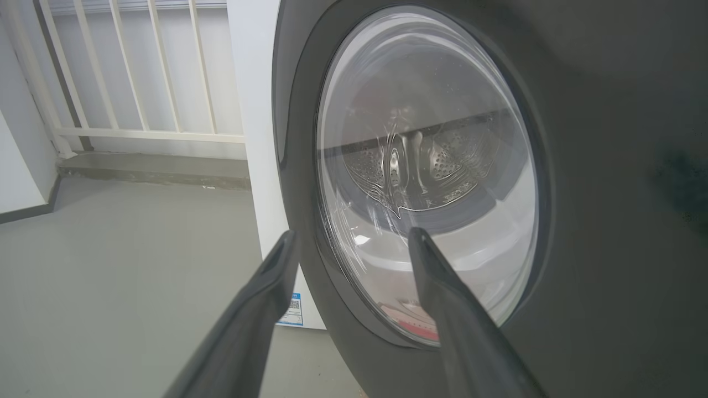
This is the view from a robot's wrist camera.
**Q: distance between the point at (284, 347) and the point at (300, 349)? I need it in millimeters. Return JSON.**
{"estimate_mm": 36}

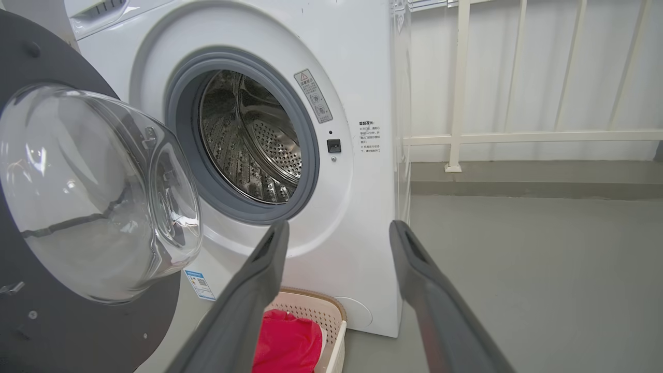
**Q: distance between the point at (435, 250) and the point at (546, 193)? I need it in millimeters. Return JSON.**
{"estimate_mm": 615}

